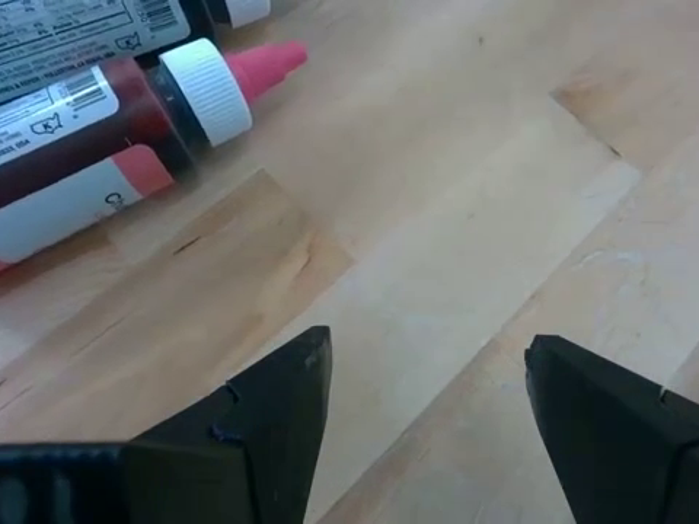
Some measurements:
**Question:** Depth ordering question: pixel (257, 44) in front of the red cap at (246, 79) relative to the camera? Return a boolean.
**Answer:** False

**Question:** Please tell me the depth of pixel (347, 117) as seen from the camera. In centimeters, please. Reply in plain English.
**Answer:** Pixel (347, 117) is at a depth of 15.9 centimeters.

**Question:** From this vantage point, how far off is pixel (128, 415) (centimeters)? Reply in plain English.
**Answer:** The distance from the camera to pixel (128, 415) is 12.9 centimeters.

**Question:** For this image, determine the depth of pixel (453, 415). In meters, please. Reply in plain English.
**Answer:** The depth of pixel (453, 415) is 0.128 meters.

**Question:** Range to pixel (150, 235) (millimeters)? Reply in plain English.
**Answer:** The estimated depth of pixel (150, 235) from the camera is 145 millimeters.

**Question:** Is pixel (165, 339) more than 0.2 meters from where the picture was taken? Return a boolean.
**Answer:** False

